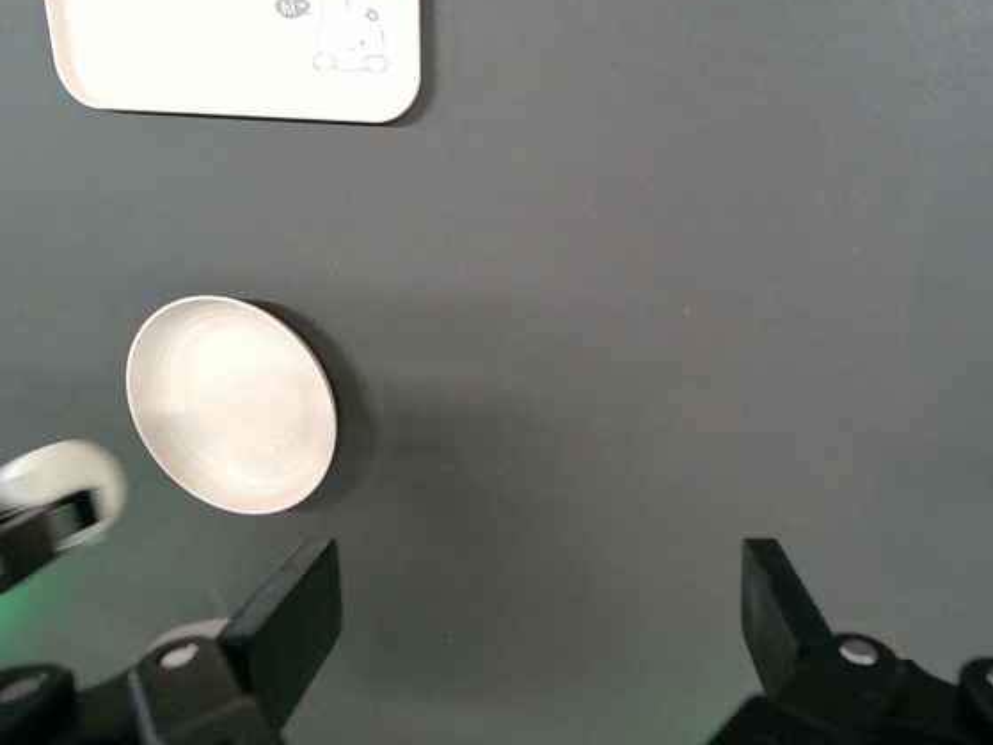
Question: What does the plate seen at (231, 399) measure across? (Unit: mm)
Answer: 200 mm

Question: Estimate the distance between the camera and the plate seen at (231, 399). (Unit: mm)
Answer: 600 mm

